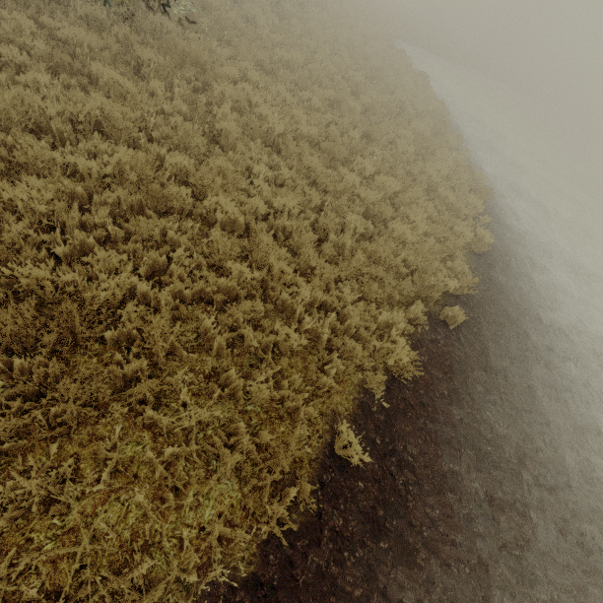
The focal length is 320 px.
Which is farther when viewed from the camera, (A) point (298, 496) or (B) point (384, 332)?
(B) point (384, 332)

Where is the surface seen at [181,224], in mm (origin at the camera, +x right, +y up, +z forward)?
(-2070, 1339, 5424)

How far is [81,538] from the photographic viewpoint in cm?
282

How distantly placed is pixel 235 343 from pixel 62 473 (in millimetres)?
2269

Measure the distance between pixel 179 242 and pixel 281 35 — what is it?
39.8 ft

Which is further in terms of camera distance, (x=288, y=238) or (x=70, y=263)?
(x=288, y=238)

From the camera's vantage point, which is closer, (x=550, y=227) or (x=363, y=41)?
(x=550, y=227)

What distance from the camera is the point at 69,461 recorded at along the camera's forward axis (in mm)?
2810

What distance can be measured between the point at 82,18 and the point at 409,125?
37.4 ft

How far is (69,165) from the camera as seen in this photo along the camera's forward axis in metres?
5.12

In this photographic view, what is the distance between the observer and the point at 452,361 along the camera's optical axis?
6.32m

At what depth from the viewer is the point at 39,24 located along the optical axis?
6.91 metres

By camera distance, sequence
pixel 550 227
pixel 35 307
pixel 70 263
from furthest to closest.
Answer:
pixel 550 227, pixel 70 263, pixel 35 307

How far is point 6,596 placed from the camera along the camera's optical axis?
8.11ft

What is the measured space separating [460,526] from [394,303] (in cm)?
378

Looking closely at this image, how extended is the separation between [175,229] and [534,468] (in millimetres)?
7493

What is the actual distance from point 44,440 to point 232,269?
2.88 metres

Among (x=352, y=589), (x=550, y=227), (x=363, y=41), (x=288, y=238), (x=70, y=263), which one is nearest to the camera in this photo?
(x=352, y=589)

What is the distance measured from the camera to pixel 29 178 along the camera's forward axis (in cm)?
428

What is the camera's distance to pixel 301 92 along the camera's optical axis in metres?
10.7

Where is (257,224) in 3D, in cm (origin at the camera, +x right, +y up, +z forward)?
(-80, 141, 570)

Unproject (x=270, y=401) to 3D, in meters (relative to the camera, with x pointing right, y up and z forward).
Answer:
(-0.42, -1.35, 4.26)

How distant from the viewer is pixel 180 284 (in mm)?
4278
